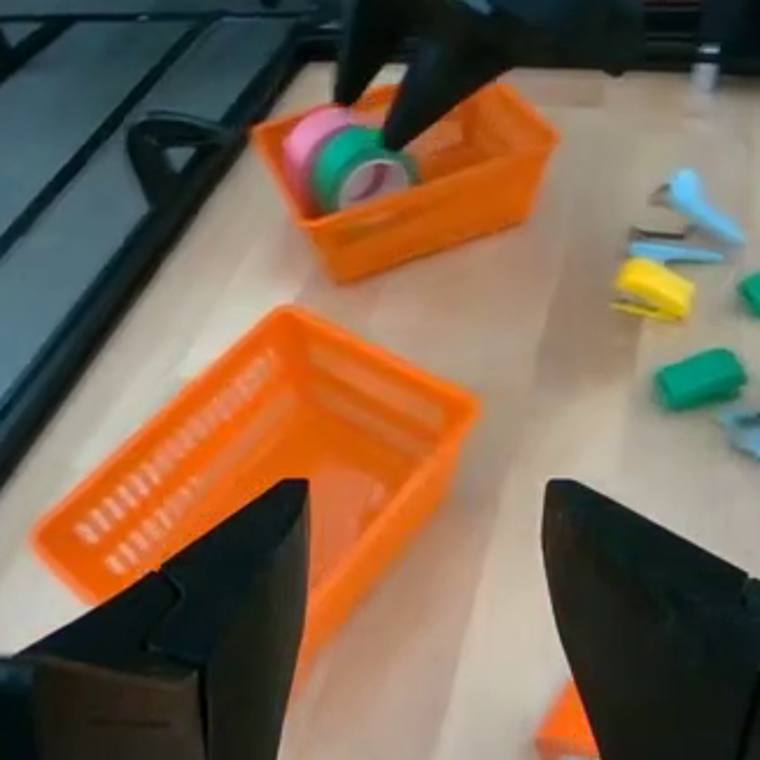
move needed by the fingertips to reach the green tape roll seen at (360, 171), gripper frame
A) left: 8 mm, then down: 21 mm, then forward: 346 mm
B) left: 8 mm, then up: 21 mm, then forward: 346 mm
B)
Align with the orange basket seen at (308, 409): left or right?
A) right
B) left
B)
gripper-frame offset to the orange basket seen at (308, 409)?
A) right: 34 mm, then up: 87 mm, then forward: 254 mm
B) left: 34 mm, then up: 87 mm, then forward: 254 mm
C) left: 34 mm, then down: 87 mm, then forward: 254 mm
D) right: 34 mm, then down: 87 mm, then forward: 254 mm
C)
